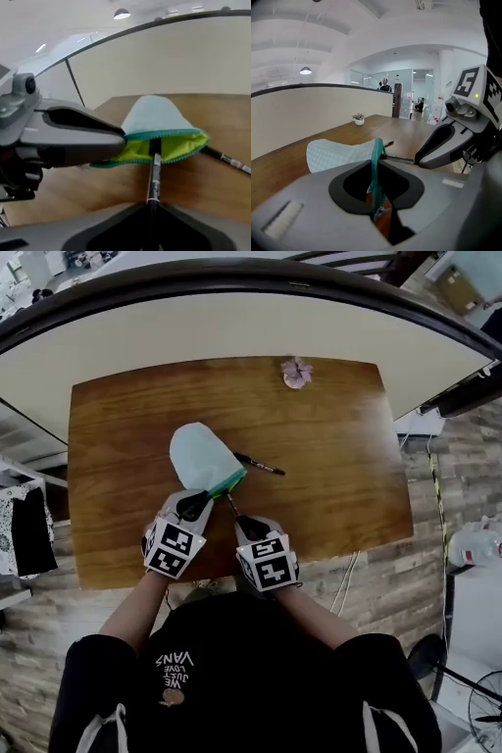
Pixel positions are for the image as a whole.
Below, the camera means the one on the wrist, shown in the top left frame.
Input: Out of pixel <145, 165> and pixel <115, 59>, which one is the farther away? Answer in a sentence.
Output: I think pixel <115, 59>.
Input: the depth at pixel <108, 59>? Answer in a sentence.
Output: It's about 601 mm away.
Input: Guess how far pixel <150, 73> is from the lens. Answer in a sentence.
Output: Pixel <150, 73> sits about 519 mm away.
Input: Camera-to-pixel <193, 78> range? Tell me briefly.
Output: 430 mm, roughly.
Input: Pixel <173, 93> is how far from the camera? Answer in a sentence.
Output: I'd say 504 mm.
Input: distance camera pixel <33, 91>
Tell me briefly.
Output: Around 136 mm.
